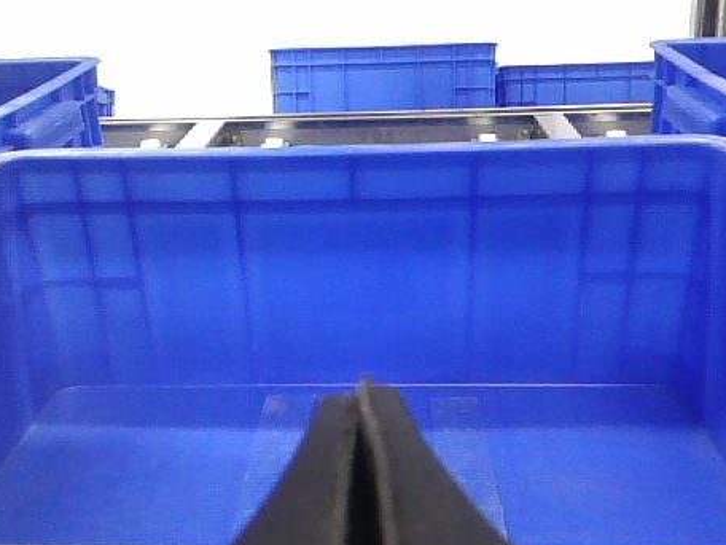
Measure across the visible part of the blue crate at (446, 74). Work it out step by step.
Physical size ≈ 42.5 cm
Edges: (273, 81), (494, 75)
Size in the image = sqrt((494 - 273)^2 + (81 - 75)^2) = 221 px
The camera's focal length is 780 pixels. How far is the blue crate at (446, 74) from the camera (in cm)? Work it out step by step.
Depth = focal length * physical size / size in the image = 780 * 42.5 / 221 = 150.0 cm
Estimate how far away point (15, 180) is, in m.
0.462
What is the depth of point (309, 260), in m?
0.474
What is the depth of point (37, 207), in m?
0.472
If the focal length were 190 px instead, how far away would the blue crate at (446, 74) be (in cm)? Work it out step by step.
Depth = focal length * physical size / size in the image = 190 * 42.5 / 221 = 36.5 cm
